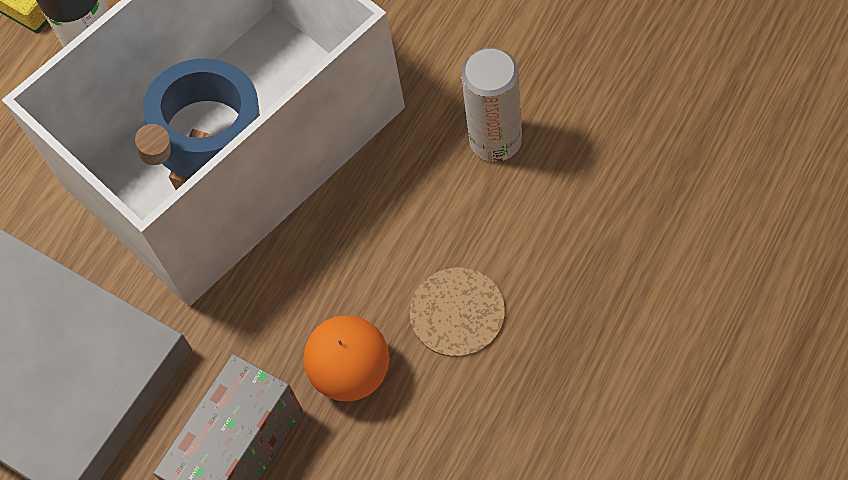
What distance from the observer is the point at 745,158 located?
1368 mm

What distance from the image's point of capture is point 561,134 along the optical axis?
1398 millimetres

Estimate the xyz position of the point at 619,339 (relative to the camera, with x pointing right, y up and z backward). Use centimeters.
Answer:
(18.3, -9.3, -129.9)

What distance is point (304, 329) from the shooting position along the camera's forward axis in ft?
4.37

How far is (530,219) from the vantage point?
136.1 cm

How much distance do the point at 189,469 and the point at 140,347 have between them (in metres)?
0.15

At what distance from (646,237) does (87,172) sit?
1.729 ft

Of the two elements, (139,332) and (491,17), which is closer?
(139,332)

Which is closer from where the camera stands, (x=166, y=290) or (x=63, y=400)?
(x=63, y=400)

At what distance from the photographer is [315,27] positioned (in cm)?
143.3

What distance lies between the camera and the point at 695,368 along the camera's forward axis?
50.42 inches

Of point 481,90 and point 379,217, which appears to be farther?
point 379,217

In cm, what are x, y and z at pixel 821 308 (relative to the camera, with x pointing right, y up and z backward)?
(37.0, -6.4, -129.5)

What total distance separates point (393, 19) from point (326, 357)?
1.360 ft

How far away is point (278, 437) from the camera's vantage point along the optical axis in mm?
1271

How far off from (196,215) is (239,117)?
0.383ft

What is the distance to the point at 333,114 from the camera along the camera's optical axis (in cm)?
132.3
